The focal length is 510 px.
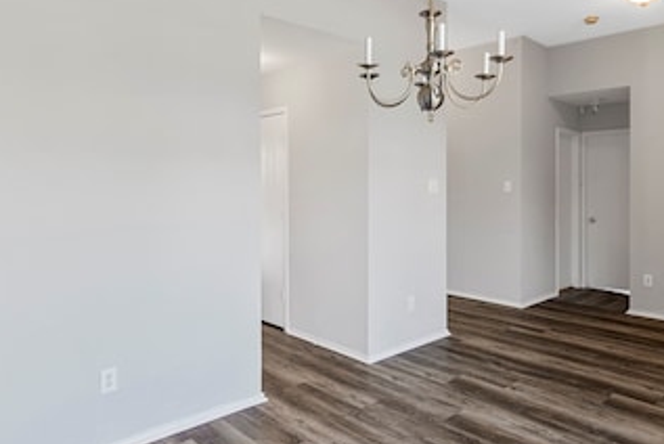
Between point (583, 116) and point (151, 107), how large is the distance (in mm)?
5486

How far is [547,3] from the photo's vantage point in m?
4.13

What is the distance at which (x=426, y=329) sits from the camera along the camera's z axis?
4.37 metres

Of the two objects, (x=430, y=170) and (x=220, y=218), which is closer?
(x=220, y=218)

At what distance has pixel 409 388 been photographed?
345 cm

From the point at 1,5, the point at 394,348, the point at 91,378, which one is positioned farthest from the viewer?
the point at 394,348

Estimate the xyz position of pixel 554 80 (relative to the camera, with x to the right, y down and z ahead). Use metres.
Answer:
(2.52, -1.61, 5.55)

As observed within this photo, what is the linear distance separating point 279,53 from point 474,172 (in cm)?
280

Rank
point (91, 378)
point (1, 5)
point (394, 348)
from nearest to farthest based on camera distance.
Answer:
point (1, 5) → point (91, 378) → point (394, 348)

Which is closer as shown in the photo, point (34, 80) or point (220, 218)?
point (34, 80)

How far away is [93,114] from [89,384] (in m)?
1.32

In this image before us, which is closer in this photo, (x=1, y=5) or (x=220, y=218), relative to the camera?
(x=1, y=5)

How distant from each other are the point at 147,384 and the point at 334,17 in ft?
8.37

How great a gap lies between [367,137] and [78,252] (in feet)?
6.85

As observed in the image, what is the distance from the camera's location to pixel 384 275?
3.99m

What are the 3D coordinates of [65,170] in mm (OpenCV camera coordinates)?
(-1245, -254, 2425)

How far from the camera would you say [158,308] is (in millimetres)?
2799

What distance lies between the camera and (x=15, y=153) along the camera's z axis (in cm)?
228

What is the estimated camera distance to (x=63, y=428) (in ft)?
8.38

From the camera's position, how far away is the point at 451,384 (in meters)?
3.51

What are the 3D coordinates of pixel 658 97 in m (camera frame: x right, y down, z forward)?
(3.21, -1.23, 4.79)

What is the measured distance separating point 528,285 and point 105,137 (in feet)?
14.9

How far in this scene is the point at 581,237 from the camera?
6.38 metres
